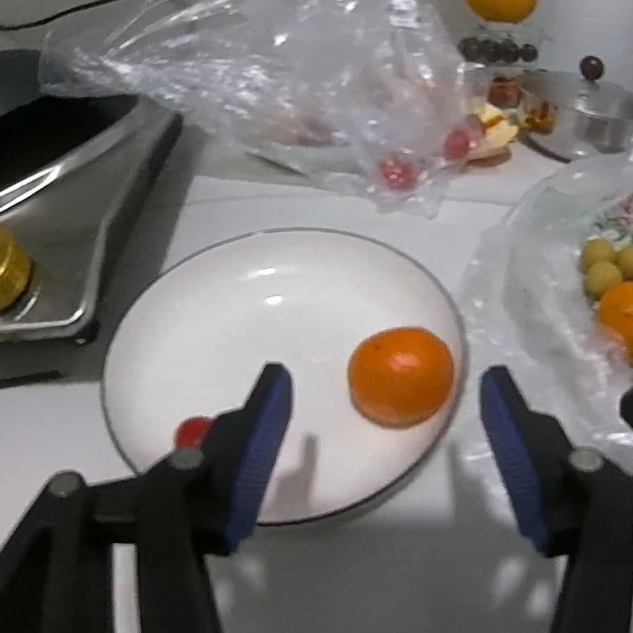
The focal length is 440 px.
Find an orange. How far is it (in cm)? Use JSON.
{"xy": [401, 366], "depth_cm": 17.1}
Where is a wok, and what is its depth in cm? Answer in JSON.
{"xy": [8, 206], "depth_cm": 20.5}
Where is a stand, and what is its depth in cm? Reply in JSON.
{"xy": [510, 35], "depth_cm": 51.2}
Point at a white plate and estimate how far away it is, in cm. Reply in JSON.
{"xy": [257, 320], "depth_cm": 24.3}
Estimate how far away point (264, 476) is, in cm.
8.7
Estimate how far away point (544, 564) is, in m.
0.138
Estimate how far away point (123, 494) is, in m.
0.067
